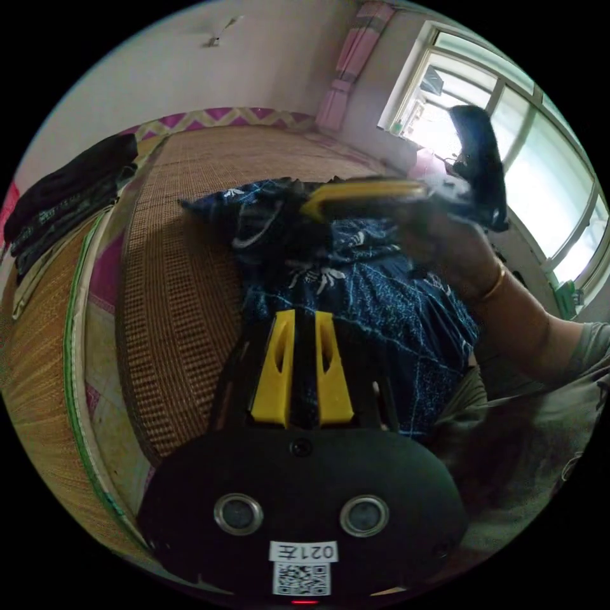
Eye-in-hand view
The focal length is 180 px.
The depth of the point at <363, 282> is 32.5 cm.
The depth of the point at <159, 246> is 27.0 cm.
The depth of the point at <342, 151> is 112.6 cm.
